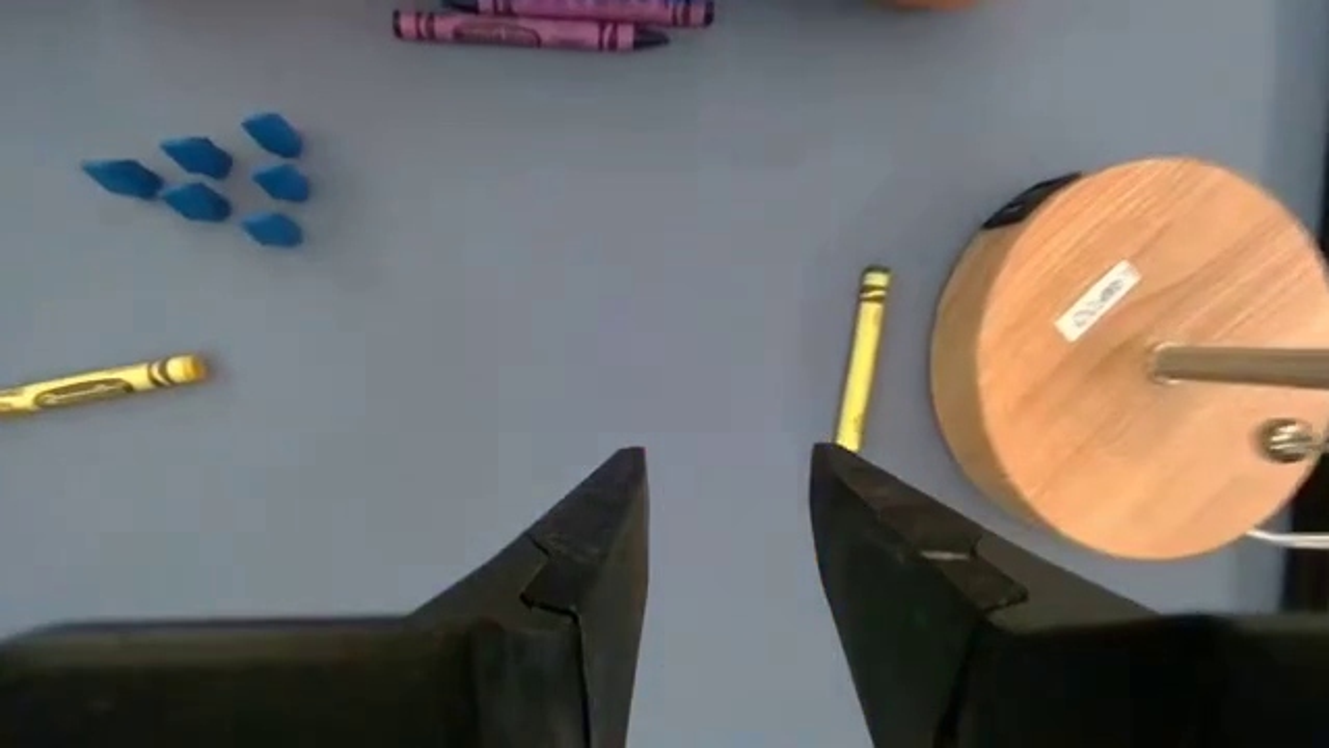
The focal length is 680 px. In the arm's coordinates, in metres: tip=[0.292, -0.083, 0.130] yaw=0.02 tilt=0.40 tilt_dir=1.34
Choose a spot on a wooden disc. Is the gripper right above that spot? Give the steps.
Wooden disc: pixel (1143, 256)
Where the gripper would land: (654, 436)
Offset right in the picture ≈ 0.162 m
Offset up in the picture ≈ 0.063 m
Picture right, in the arm's axes = (cos(yaw), sin(yaw)) = (cos(0.02), sin(0.02)) = (1.000, 0.020)
Picture up, in the arm's axes = (-sin(yaw), cos(yaw)) = (-0.020, 1.000)
Move = offset right * picture right + offset up * picture up = 0.162 * (1.000, 0.020) + 0.063 * (-0.020, 1.000) = (0.161, 0.066) m
New position = tip + move = (0.292, -0.083) + (0.161, 0.066) = (0.453, -0.017) m
Length of the move = sqrt(0.161^2 + 0.066^2) = 0.174 m
Lined up (within 0.02 m)? 0.174 >= 0.02, so no
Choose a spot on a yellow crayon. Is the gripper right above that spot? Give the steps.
Yellow crayon: pixel (181, 370)
Where the gripper would land: (654, 436)
Offset right in the picture ≈ -0.154 m
Offset up in the picture ≈ 0.021 m
Picture right, in the arm's axes = (cos(yaw), sin(yaw)) = (cos(0.02), sin(0.02)) = (1.000, 0.020)
Picture up, in the arm's axes = (-sin(yaw), cos(yaw)) = (-0.020, 1.000)
Move = offset right * picture right + offset up * picture up = -0.154 * (1.000, 0.020) + 0.021 * (-0.020, 1.000) = (-0.154, 0.018) m
New position = tip + move = (0.292, -0.083) + (-0.154, 0.018) = (0.138, -0.065) m
Length of the move = sqrt((-0.154)^2 + 0.018^2) = 0.155 m
Lined up (within 0.02 m)? 0.155 >= 0.02, so no
